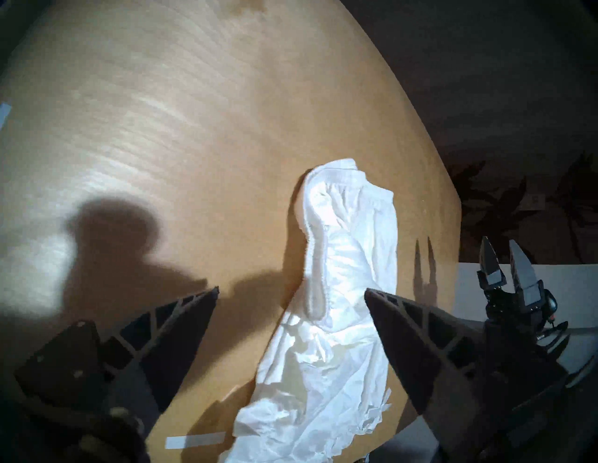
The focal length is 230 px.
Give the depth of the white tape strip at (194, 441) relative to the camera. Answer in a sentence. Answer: In camera coordinates, the white tape strip at (194, 441) has a depth of 12.7 cm.
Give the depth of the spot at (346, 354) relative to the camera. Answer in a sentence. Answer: In camera coordinates, the spot at (346, 354) has a depth of 22.6 cm.
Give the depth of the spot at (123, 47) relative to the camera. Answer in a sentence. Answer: In camera coordinates, the spot at (123, 47) has a depth of 10.4 cm.
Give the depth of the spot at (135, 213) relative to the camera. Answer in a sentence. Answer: In camera coordinates, the spot at (135, 213) has a depth of 11.5 cm.
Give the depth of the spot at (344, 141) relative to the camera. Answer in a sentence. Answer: In camera coordinates, the spot at (344, 141) has a depth of 24.4 cm.
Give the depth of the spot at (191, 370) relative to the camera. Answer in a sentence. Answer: In camera coordinates, the spot at (191, 370) has a depth of 13.3 cm.
